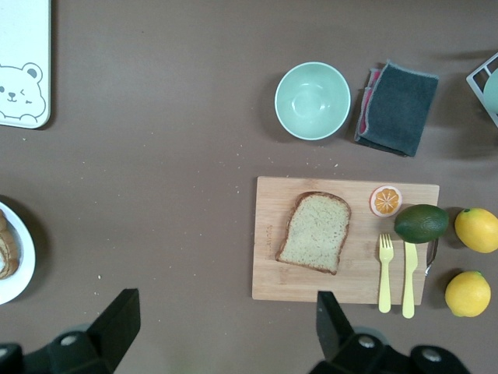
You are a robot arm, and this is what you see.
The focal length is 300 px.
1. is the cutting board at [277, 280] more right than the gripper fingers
yes
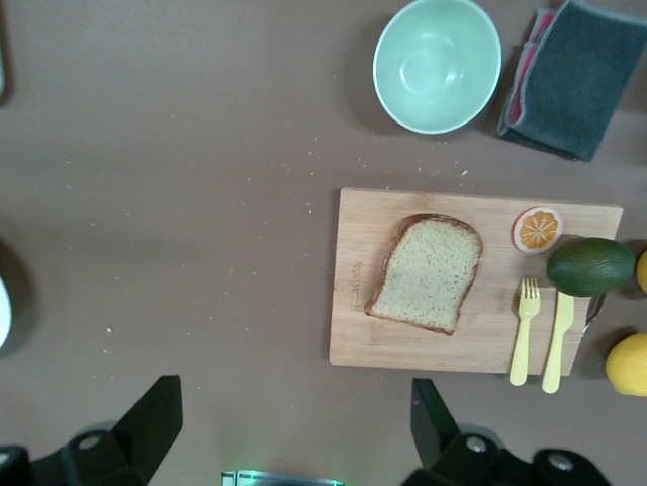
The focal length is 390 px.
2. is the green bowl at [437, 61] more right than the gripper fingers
yes
